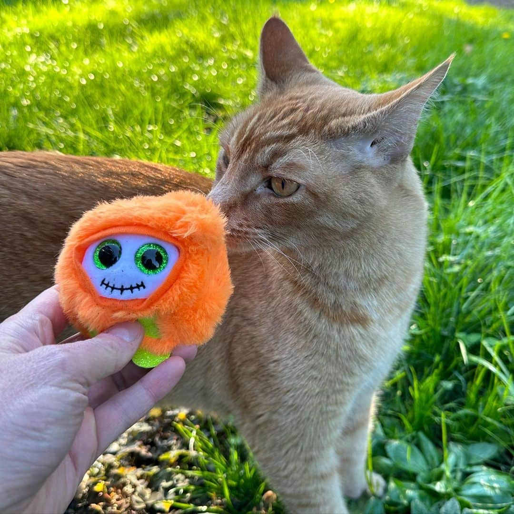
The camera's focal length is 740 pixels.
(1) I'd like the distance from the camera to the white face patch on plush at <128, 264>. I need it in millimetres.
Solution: approximately 347 millimetres
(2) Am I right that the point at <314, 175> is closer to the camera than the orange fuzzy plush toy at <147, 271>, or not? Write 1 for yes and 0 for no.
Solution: 0
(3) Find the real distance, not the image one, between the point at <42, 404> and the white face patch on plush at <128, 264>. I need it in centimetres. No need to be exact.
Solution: approximately 8 centimetres
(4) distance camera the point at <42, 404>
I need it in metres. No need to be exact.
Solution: approximately 0.36 metres
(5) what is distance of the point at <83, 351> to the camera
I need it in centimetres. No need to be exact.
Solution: approximately 37 centimetres
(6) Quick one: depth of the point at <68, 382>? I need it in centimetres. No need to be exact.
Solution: approximately 36 centimetres
